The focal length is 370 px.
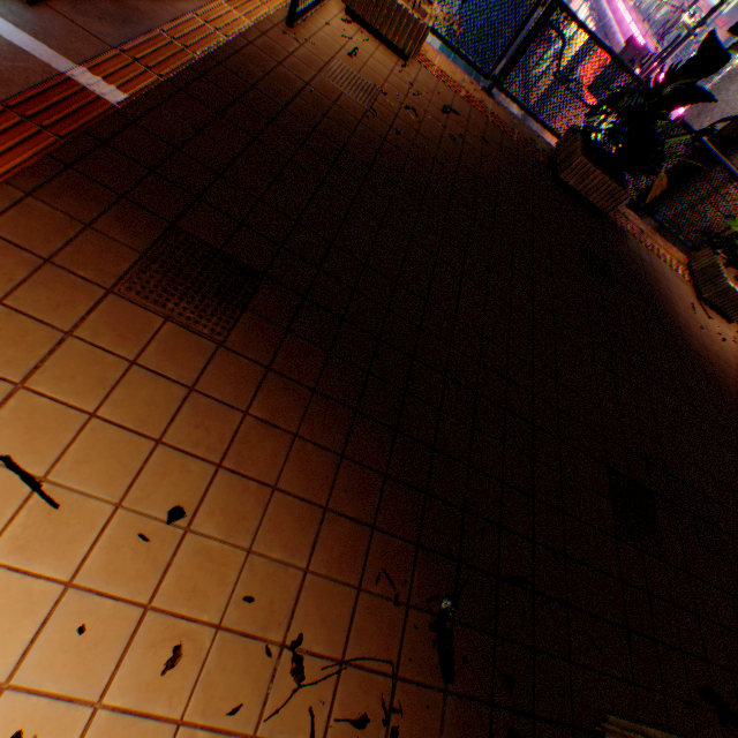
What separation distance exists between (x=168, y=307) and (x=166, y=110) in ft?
5.27

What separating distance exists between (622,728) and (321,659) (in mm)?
1685

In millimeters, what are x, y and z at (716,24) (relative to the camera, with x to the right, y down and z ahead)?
(30474, -30171, 32344)

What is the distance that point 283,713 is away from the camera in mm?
1479

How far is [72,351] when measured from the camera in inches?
65.9

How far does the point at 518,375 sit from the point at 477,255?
4.24ft

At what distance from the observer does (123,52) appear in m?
2.58

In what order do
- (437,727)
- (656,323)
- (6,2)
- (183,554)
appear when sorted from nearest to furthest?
(183,554)
(437,727)
(6,2)
(656,323)

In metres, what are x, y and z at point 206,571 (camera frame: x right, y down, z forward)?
(-0.69, 0.86, 1.56)

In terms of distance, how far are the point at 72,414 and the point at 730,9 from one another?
56.6 meters

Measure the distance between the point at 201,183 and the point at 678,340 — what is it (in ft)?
20.0

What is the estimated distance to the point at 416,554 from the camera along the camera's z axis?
6.65 ft

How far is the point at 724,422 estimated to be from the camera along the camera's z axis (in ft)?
15.4

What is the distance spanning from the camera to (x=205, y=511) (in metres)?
1.65

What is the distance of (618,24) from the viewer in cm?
1986

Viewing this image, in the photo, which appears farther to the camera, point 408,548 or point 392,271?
point 392,271

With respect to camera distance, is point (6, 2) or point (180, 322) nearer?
point (180, 322)

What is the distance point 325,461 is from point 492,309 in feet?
7.17

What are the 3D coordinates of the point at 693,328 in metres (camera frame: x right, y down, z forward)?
(4.95, -0.62, 5.63)

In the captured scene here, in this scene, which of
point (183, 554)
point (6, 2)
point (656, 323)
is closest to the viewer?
point (183, 554)

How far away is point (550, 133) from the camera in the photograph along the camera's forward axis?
6.09m

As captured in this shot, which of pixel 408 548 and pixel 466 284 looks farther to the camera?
pixel 466 284

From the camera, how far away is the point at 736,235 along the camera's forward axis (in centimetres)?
617
